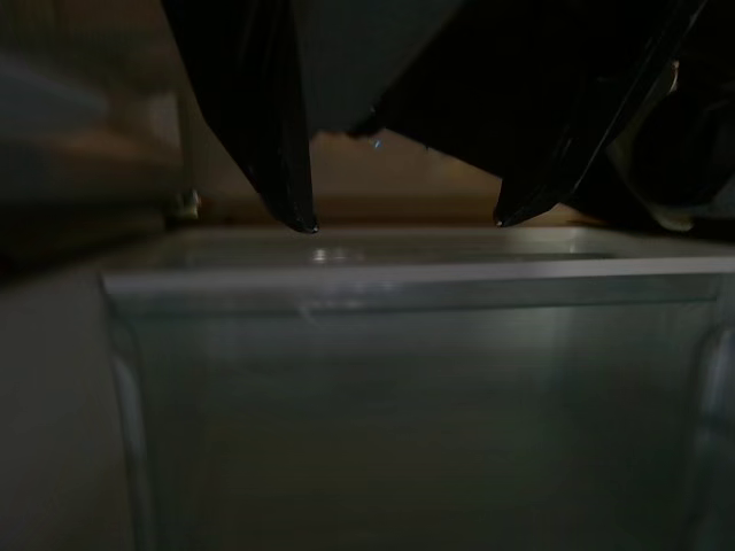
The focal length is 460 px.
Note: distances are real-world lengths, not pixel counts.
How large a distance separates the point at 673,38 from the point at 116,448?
0.328m

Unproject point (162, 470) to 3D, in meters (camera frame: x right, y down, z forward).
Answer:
(-0.140, 0.128, 0.308)

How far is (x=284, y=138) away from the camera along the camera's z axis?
0.079 meters

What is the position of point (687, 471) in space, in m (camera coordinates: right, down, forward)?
(0.263, 0.155, 0.371)

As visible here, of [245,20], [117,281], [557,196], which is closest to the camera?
[245,20]

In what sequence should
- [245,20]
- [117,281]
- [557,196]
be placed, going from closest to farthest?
[245,20] → [557,196] → [117,281]

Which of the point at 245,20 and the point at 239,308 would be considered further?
the point at 239,308

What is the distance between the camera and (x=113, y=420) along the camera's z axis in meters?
0.281

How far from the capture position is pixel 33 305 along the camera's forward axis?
21.3 centimetres

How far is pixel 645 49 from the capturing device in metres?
0.068

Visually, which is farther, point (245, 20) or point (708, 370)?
point (708, 370)

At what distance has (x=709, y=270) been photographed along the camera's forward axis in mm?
310

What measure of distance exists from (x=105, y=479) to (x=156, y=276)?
12.8 cm

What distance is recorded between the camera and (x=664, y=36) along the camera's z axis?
0.217ft

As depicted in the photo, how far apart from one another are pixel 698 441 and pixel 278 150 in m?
0.426

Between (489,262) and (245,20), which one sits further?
(489,262)

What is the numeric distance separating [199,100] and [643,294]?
0.335 m

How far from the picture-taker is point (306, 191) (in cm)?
9.2

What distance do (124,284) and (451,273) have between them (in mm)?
193

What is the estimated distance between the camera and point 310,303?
286 millimetres

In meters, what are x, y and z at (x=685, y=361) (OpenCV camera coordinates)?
(0.251, 0.062, 0.357)

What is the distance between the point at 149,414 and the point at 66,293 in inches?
3.97

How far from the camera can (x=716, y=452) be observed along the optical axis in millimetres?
351
